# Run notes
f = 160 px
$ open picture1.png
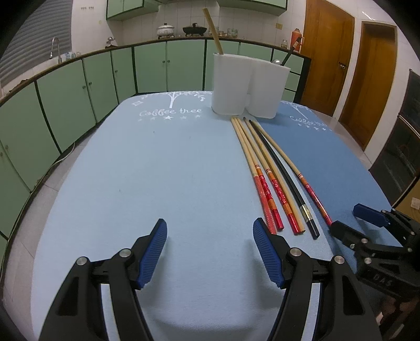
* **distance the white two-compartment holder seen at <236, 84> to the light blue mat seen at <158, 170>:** 21.0 centimetres
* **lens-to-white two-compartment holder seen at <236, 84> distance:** 25.7 centimetres
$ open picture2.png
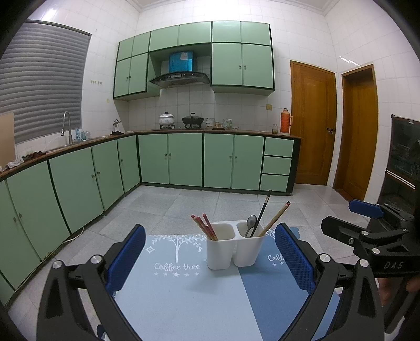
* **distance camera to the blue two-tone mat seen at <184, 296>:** 31.3 centimetres
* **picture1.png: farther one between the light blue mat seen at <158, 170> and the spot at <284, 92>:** the spot at <284, 92>
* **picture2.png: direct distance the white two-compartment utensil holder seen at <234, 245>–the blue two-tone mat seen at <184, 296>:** 18.2 centimetres
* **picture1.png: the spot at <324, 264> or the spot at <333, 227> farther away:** the spot at <333, 227>
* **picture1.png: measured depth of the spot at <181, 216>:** 14.8 centimetres
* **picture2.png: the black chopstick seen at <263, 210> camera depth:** 42.5 centimetres
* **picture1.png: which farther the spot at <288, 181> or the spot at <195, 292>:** the spot at <288, 181>
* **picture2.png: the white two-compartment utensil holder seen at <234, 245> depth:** 37.1 centimetres
